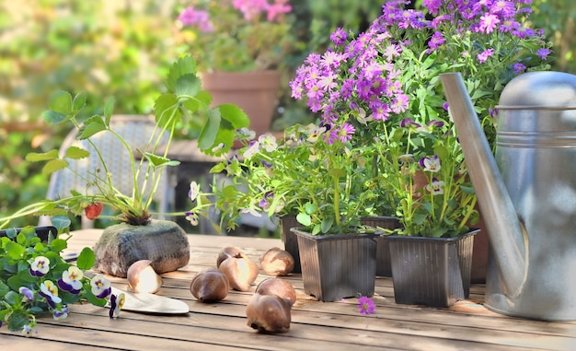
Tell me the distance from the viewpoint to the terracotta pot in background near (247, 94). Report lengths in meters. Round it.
2.87 m
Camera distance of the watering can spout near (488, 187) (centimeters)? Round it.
144 cm
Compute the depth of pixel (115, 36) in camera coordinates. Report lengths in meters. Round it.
3.60 m
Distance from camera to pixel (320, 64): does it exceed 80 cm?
yes
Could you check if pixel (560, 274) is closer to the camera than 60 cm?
no
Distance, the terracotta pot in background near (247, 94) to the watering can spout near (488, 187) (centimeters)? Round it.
149 cm
